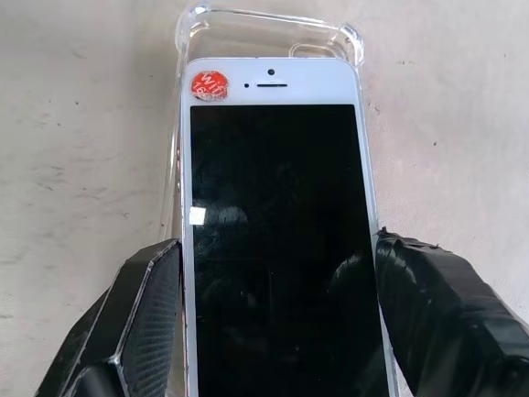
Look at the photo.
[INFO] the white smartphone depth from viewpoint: 9.4 cm
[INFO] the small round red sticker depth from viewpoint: 11.3 cm
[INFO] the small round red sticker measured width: 1.1 cm
